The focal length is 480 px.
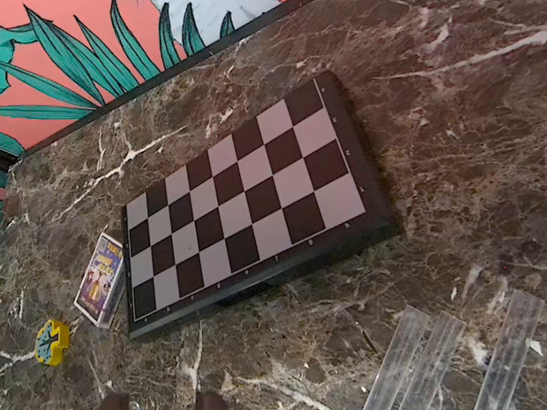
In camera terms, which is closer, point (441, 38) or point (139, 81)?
point (441, 38)

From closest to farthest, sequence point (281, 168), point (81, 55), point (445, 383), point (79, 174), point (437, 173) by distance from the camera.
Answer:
point (445, 383) → point (437, 173) → point (281, 168) → point (81, 55) → point (79, 174)

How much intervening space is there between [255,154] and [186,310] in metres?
0.151

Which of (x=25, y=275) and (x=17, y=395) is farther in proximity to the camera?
(x=25, y=275)

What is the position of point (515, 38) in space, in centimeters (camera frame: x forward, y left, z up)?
(39.4, -17.1, 11.7)

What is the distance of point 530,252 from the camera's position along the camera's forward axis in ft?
1.177

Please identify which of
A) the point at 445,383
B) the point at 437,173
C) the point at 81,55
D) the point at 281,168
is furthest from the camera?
the point at 81,55

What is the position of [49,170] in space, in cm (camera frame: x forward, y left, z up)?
(72.6, 36.5, 4.9)

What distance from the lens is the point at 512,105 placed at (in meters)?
0.384

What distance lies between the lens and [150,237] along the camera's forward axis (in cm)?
51.2

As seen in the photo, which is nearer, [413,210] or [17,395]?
[413,210]

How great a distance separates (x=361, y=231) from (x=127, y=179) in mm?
336

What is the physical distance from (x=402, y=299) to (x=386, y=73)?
0.176 metres

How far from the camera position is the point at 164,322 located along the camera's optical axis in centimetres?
47.3

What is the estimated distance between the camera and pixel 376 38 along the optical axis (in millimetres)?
456

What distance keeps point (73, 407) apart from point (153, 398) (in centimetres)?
13.3

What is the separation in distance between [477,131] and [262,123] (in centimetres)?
17.3

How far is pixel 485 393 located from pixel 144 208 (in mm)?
337

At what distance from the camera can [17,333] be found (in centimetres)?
65.7

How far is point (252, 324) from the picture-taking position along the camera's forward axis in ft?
1.486

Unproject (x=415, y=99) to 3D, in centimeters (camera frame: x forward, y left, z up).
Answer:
(42.2, -11.0, 8.3)

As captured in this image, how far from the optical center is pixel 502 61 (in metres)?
0.395

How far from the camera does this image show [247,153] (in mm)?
467
